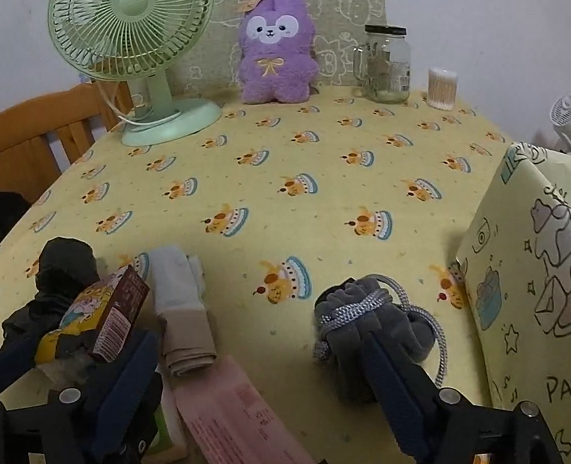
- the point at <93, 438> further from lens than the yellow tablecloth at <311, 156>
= no
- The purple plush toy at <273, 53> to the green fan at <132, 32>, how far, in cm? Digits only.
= 24.5
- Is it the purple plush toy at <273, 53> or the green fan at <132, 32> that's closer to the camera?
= green fan
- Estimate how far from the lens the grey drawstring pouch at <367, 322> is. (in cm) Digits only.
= 13.1
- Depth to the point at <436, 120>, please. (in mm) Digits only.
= 425
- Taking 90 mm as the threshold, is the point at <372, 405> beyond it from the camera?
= yes
